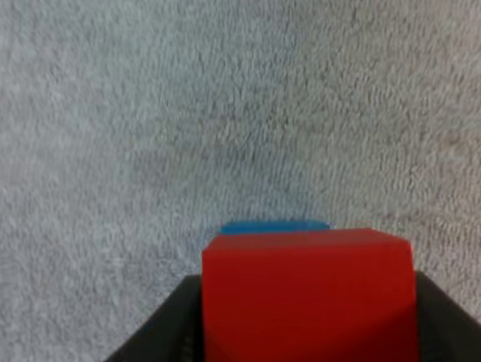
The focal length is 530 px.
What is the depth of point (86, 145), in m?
0.231
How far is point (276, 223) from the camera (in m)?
0.229
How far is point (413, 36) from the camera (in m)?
0.241
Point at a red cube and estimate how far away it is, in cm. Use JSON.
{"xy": [325, 296], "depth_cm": 10.0}
